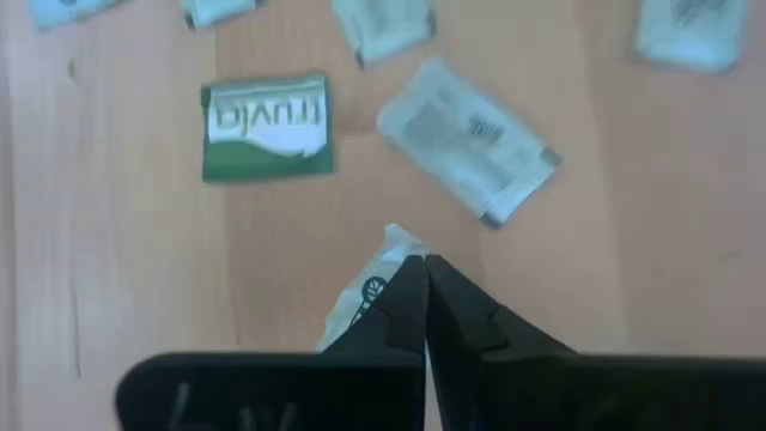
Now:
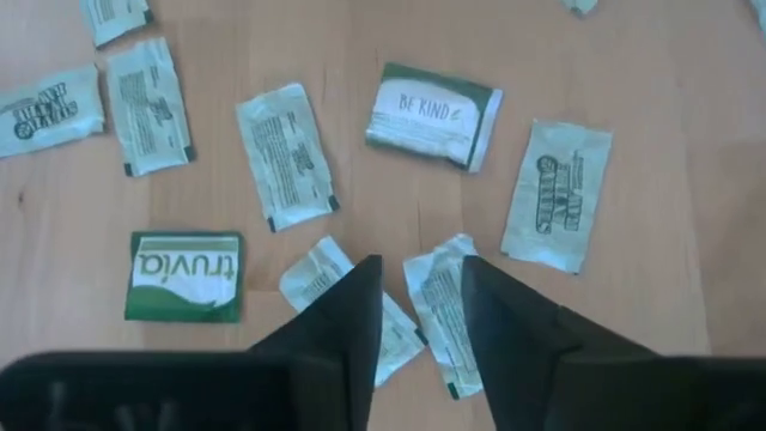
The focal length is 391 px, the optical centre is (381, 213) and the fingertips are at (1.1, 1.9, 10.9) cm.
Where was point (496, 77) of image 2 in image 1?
out of view
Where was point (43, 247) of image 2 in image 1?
[104, 116]
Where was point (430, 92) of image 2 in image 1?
out of view
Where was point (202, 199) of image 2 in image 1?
[277, 43]
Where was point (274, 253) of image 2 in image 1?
[366, 89]
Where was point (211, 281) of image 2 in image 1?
[297, 129]
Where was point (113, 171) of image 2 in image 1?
[171, 28]
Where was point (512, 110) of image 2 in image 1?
out of view
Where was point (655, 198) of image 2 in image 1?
out of view
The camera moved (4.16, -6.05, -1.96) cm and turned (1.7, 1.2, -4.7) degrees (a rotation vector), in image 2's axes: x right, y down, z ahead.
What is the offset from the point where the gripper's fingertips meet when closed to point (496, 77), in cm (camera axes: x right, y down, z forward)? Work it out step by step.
Match in image 1: out of view, so can't triangulate
Depth: about 17.0 cm
Right of the camera = (x - centre x) * depth / focal length = (496 - 381) * 17.0 / 391 = 5.0 cm
Down from the camera = (y - centre y) * depth / focal length = (77 - 213) * 17.0 / 391 = -5.9 cm
From the fingertips = (right, down, depth) - fingertips = (5.0, -5.9, 17.0) - (1.1, 1.9, 10.9) = (3.9, -7.8, 6.1) cm
Would the fingertips close on that exact spot? no
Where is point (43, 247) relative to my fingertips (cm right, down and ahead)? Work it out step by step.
Match in image 1: (104, 116)
Lens distortion: small
Corrected for the turn = (104, 116) rotated by (-1.7, -1.2, 4.7) degrees = (102, 104)
Disparity in y = 104 - 247 = -143 px
Pixels from centre = 104 - 213 = -109 px
Depth = (focal length * move down - pixels from centre * move ahead) / disparity = (391 * (-6.05) - (-109) * (-1.96)) / (-143) = (-2365.55 - 213.64) / (-143) = -2579.19 / (-143) = 18.0 cm
Right of the camera: about -15.8 cm
Down from the camera: about 1.6 cm
From the fingertips = (right, down, depth) - fingertips = (-15.8, 1.6, 18.0) - (1.1, 1.9, 10.9) = (-16.9, -0.3, 7.1) cm
Would the fingertips close on that exact spot? no
